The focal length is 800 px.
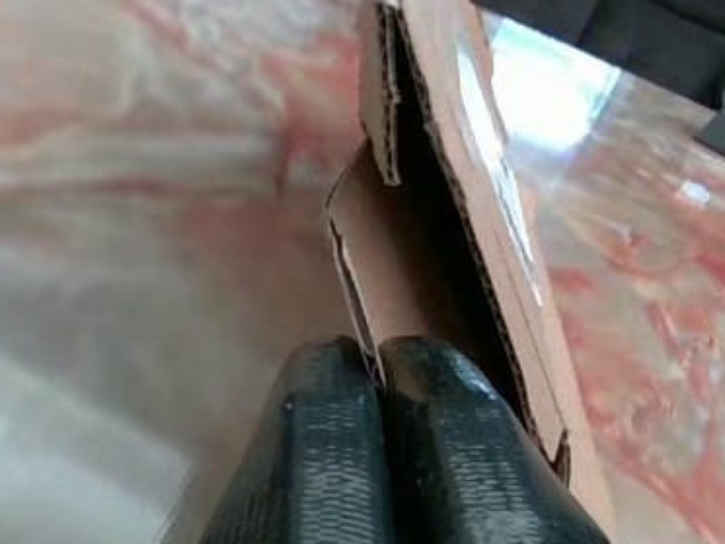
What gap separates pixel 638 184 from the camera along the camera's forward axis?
500 millimetres

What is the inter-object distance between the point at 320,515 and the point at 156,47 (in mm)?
367

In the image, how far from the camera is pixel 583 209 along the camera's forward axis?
1.380 ft

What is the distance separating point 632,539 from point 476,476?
0.548 feet

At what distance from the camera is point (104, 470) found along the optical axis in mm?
161

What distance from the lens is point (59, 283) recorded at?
0.681 ft

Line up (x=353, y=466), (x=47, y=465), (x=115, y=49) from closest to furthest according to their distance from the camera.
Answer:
(x=353, y=466)
(x=47, y=465)
(x=115, y=49)

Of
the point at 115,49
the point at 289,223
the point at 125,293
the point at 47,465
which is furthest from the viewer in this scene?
the point at 115,49

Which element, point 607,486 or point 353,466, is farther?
point 607,486

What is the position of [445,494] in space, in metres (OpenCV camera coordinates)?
(0.007, 0.018, 0.063)

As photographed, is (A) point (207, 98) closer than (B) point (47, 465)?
No

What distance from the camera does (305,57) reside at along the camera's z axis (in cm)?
46.6

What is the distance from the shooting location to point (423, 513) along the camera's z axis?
6.3cm

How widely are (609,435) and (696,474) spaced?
0.029 metres

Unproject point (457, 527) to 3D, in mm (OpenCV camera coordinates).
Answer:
(7, 19, 61)

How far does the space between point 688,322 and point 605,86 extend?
0.450m

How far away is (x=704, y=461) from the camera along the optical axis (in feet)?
0.841

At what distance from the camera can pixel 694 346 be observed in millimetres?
328

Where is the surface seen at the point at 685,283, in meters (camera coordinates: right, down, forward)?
(0.150, 0.006, 0.383)

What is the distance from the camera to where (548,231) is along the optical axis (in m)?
0.376

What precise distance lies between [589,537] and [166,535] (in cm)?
11.2

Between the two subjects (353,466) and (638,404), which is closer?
(353,466)

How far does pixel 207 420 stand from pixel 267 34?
345mm
